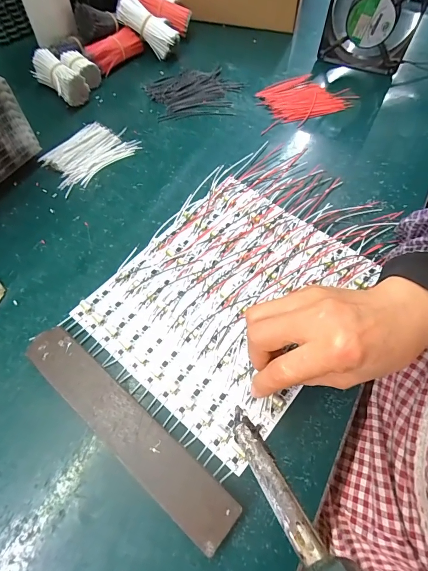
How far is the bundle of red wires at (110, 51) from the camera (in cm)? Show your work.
Opposite edges: (93, 62), (137, 34)
Physical size ≈ 7.7 cm
Size in pixels = √((137 - 93)² + (62 - 34)²) = 52 px
Focal length ≈ 330 px
Distance = focal length · physical size / size in pixels = 330 · 7.7 / 52 = 48.9 cm
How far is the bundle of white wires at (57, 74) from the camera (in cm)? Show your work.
Opposite edges: (32, 57), (88, 100)
Physical size ≈ 9.7 cm
Size in pixels = √((88 - 32)² + (100 - 57)²) = 71 px
Distance = focal length · physical size / size in pixels = 330 · 9.7 / 71 = 45.1 cm
